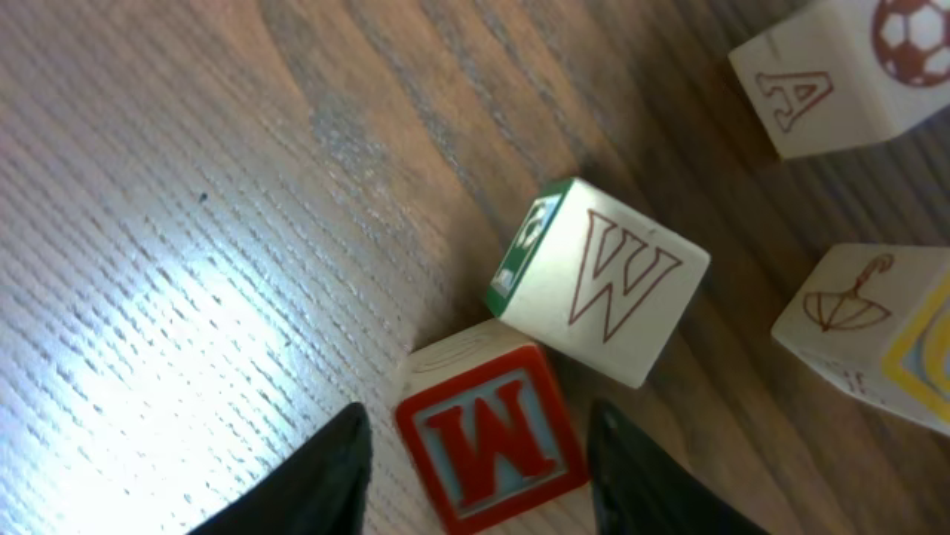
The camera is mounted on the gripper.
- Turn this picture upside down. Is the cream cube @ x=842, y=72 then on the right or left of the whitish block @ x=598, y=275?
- Left.
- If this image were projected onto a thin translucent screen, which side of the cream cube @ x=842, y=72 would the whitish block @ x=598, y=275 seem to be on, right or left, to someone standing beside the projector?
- Left.
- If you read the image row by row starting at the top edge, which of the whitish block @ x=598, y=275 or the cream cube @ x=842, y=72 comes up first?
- The cream cube.
